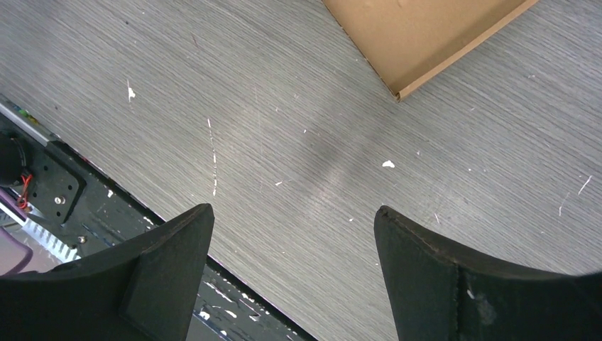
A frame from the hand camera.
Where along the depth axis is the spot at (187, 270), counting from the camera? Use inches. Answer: The spot at (187, 270) sits about 4.6 in away.
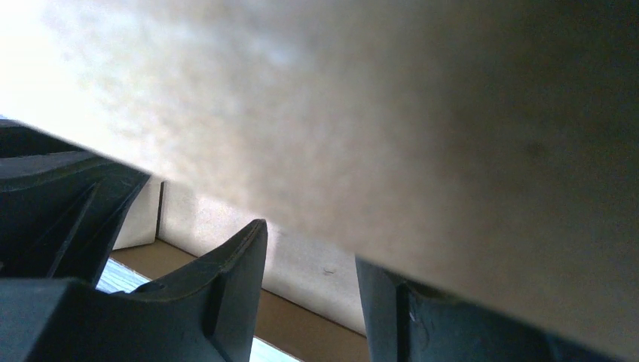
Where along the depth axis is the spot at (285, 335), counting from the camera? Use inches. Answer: The spot at (285, 335) sits about 6.2 in away.
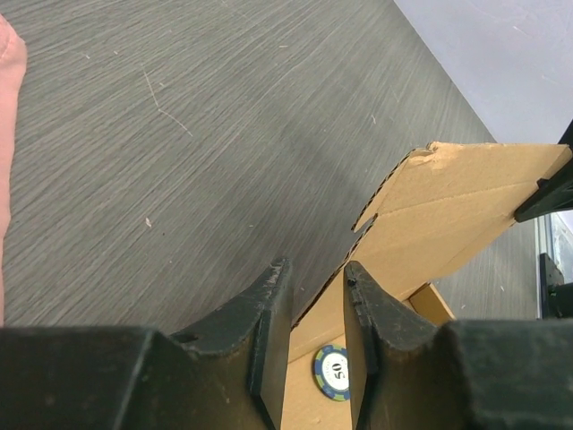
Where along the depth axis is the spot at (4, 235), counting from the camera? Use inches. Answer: The spot at (4, 235) sits about 7.9 in away.
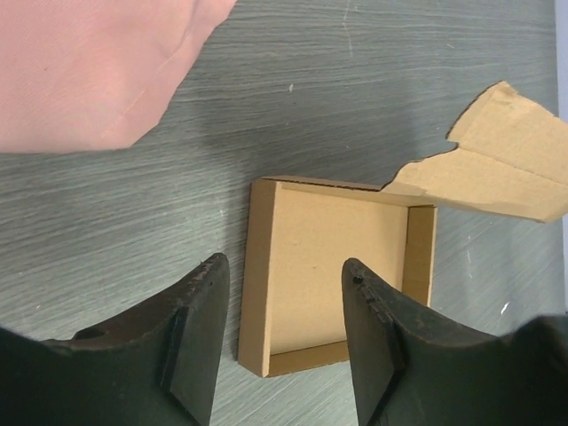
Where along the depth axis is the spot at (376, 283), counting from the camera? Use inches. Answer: The spot at (376, 283) sits about 4.2 in away.
